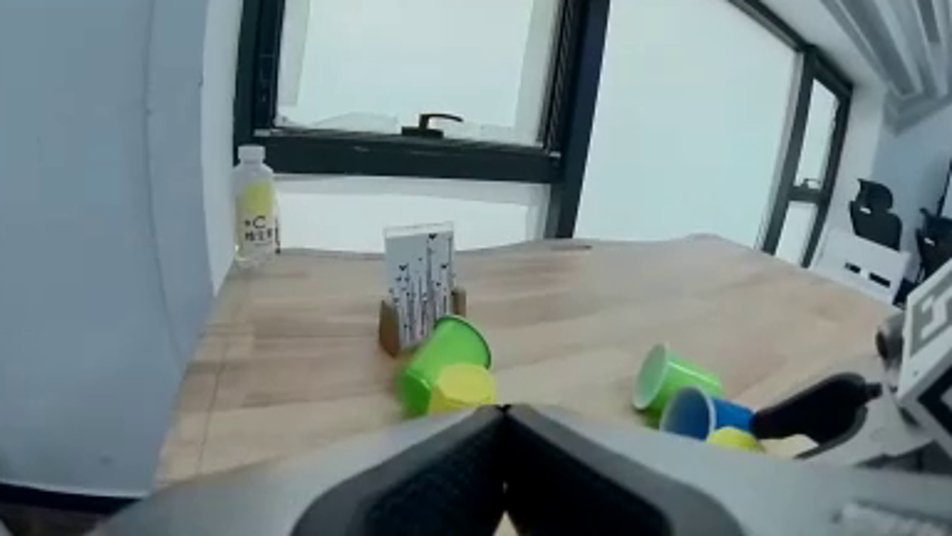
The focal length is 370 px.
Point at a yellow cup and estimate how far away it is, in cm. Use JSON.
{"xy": [462, 388], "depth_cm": 26.5}
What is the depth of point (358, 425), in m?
0.299
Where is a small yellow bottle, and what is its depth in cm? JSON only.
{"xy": [251, 177], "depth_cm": 51.9}
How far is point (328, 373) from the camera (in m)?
0.359
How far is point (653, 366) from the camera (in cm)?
36.4
